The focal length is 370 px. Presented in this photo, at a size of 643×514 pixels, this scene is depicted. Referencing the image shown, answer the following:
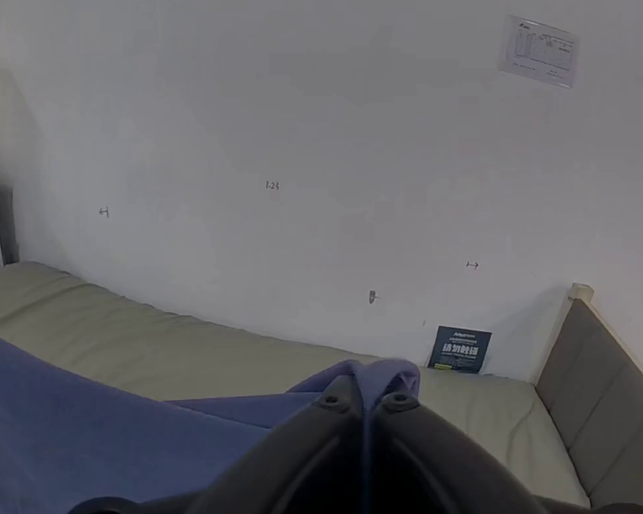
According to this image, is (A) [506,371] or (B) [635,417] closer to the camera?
(B) [635,417]

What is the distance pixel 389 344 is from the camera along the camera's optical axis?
117.4 cm

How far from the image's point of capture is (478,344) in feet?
3.652

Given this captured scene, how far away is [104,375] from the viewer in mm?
865

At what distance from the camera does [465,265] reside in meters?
1.034

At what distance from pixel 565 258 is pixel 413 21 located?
821mm

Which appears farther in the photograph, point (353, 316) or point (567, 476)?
point (353, 316)

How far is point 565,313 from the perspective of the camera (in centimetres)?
95.6

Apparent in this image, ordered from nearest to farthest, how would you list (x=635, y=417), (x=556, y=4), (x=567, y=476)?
1. (x=635, y=417)
2. (x=567, y=476)
3. (x=556, y=4)

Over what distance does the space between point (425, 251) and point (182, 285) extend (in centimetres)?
81.7

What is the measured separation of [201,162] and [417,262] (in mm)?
715

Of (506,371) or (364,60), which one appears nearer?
(364,60)

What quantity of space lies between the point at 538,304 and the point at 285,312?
0.809 meters

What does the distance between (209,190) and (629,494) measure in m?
1.312

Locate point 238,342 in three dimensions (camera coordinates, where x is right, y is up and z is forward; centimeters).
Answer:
(-25.8, -26.4, 112.8)

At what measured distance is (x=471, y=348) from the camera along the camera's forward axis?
44.21 inches

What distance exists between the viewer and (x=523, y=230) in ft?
3.153

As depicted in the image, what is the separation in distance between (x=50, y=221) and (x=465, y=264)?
159.7 centimetres

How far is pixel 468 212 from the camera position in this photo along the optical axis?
0.979m

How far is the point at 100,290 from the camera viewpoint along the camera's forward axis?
1.241 meters

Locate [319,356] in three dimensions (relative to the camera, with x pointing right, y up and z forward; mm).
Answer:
(-10, -304, 1124)

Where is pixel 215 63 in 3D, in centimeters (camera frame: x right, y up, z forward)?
(-32.8, 55.5, 97.4)

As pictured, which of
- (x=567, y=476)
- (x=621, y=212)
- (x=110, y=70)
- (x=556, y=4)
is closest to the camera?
(x=567, y=476)
